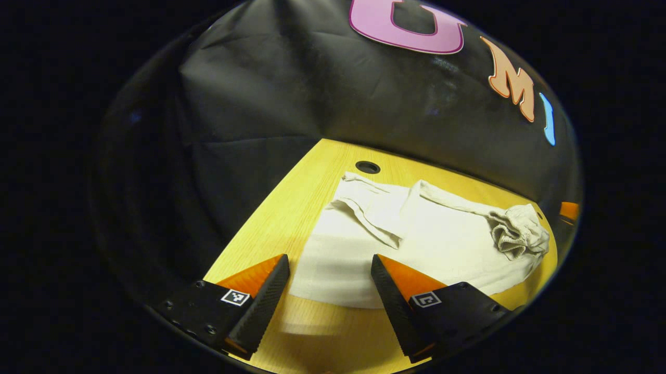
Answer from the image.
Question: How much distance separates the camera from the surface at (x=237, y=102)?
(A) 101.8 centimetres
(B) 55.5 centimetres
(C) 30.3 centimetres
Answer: C

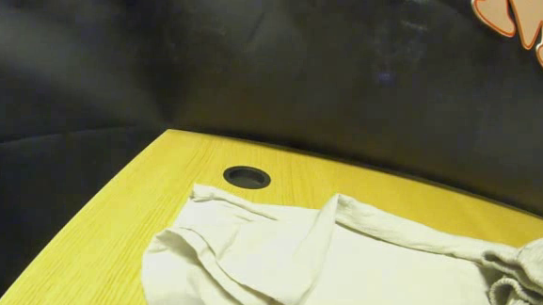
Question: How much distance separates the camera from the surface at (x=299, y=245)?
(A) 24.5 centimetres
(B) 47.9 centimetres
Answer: A

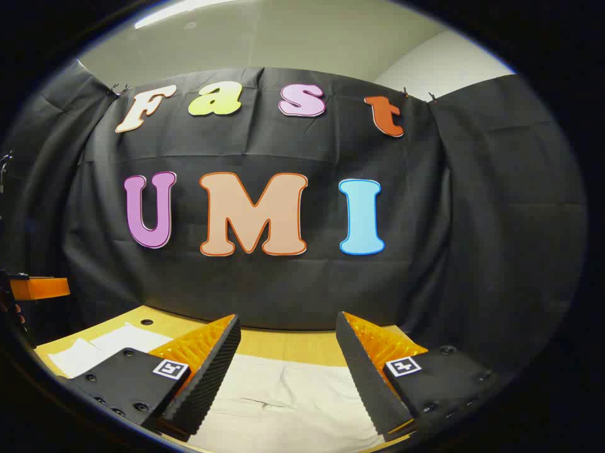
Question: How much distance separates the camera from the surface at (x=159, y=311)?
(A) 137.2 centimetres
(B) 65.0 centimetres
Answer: B

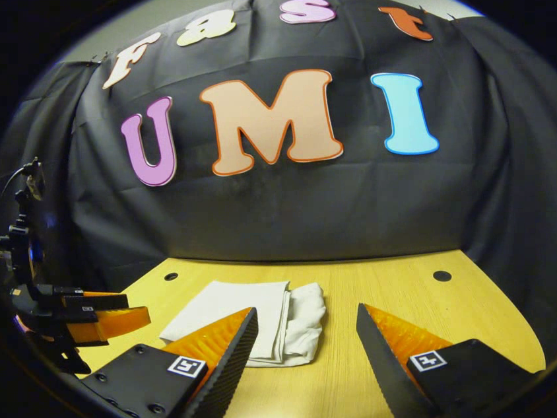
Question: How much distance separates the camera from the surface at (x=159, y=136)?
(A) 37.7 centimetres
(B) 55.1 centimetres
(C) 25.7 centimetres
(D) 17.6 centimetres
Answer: B

